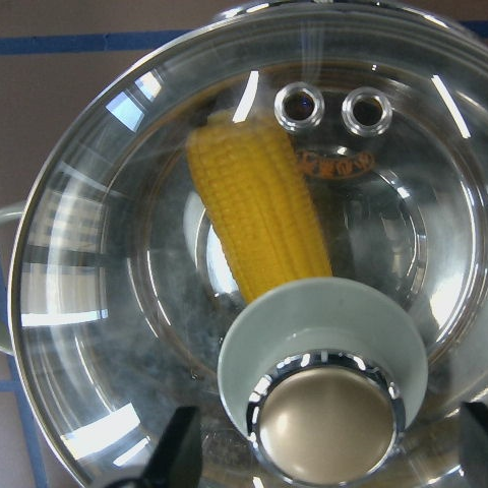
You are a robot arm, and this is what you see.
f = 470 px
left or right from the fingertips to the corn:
Left.
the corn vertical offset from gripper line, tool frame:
Up 6.7 cm.
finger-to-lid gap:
14.2 cm.
